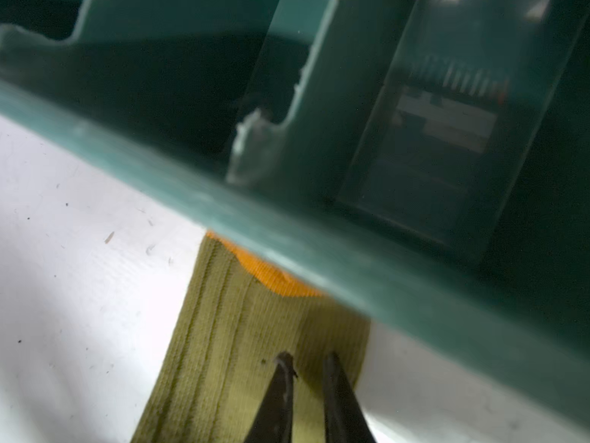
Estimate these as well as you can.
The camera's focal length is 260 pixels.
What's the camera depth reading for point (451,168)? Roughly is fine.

9 cm.

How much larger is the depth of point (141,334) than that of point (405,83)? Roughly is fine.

4 cm.

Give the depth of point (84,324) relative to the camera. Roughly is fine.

15 cm.

